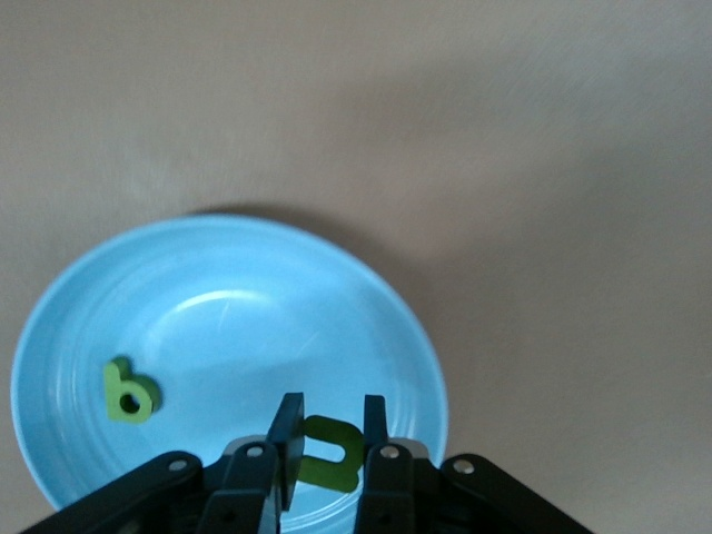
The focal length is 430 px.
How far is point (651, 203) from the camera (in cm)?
20.3
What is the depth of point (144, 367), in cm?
21.4
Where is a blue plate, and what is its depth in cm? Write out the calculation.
Pixel: (240, 312)
Opposite edges: (12, 375), (420, 327)
Apparent size = √((420 − 12)² + (375 − 327)²) = 411 px
Actual size ≈ 18.2 cm
Depth = focal length × actual size ÷ apparent size = 430 × 18.2 ÷ 411 = 19.0 cm
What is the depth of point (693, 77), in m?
0.189
